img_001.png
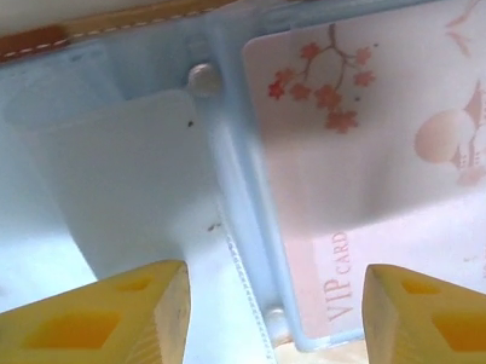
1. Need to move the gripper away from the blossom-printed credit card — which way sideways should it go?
Left
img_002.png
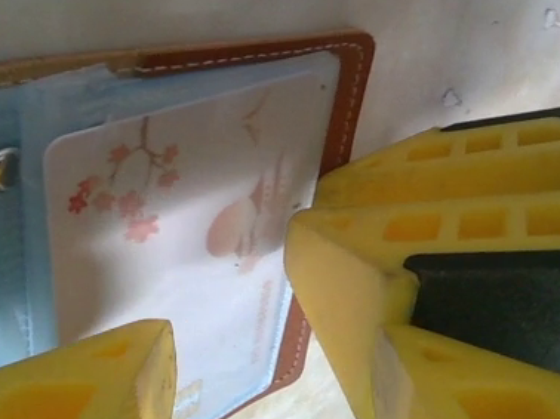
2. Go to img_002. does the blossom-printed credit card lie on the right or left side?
Left
